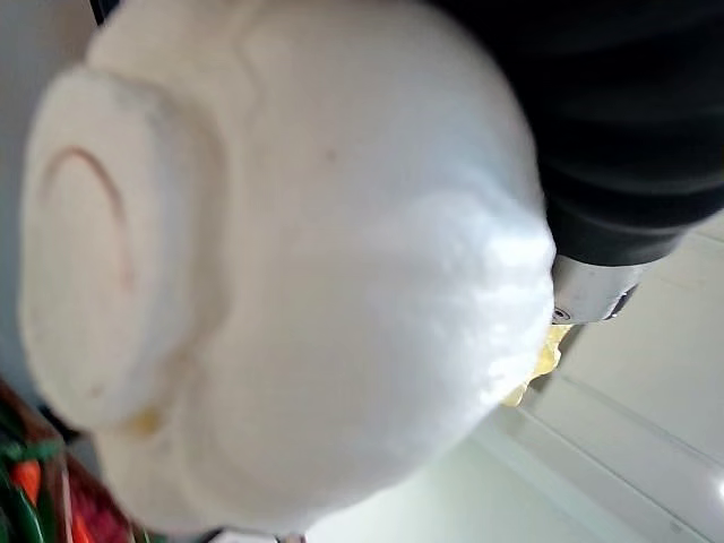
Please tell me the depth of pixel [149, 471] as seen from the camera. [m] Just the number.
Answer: 0.069
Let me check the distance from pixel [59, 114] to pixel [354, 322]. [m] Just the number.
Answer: 0.071
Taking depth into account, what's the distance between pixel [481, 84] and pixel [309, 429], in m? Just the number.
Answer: 0.074
